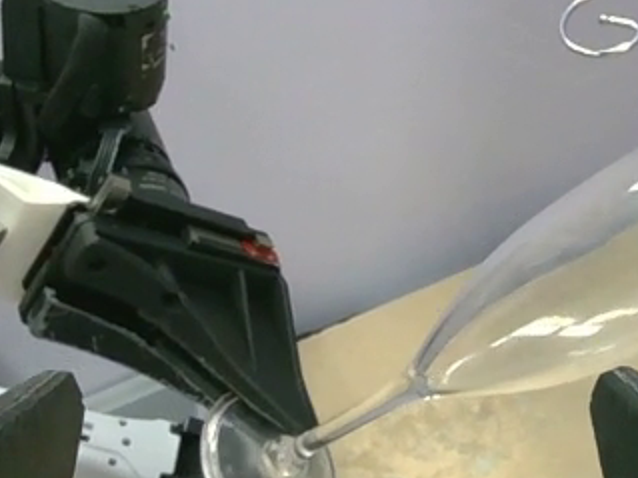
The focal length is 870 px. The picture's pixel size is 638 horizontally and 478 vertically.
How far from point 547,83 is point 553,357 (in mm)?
583

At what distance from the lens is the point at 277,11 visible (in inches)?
29.50

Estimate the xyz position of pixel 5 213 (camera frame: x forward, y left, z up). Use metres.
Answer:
(0.338, 0.120, 0.010)

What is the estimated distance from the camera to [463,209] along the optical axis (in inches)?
34.85

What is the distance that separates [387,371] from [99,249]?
516 mm

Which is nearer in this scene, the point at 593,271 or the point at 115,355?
the point at 593,271

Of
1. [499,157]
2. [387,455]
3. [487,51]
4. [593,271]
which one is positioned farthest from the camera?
[499,157]

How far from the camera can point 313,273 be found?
0.908 meters

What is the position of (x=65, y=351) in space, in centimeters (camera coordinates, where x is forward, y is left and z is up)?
(92.4, 26.9, -12.0)

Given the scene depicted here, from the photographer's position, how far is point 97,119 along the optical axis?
409 mm

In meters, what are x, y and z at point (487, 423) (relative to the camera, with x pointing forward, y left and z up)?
(0.723, -0.142, -0.156)

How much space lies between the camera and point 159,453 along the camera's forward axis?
1.998 feet

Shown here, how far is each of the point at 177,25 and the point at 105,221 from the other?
0.432m

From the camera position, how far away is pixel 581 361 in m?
0.281

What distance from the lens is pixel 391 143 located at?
83.3 centimetres

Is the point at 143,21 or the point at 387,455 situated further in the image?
the point at 387,455

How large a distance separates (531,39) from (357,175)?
20.3 cm

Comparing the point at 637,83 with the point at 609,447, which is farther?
the point at 637,83

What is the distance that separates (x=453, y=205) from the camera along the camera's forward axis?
2.893 feet

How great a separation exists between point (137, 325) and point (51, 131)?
111mm

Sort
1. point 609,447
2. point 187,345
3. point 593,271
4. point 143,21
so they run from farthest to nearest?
point 143,21, point 187,345, point 593,271, point 609,447

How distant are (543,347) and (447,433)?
0.468m

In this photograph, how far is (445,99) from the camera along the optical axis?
0.815 metres
